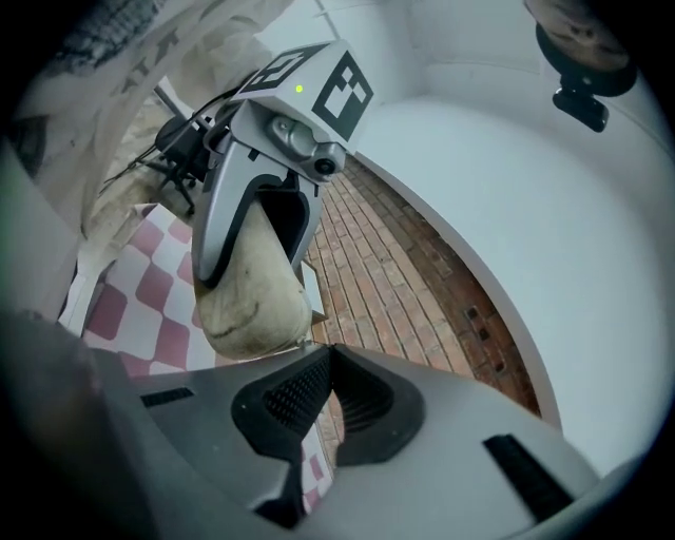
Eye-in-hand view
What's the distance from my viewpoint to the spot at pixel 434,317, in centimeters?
46.5 centimeters
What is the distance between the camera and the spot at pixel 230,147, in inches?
3.5 inches
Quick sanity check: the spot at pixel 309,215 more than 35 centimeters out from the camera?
no
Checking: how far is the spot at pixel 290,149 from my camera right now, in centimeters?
11.0 centimeters
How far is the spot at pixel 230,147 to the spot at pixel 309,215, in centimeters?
9.2 centimeters
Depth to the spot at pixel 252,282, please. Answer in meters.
0.101 meters
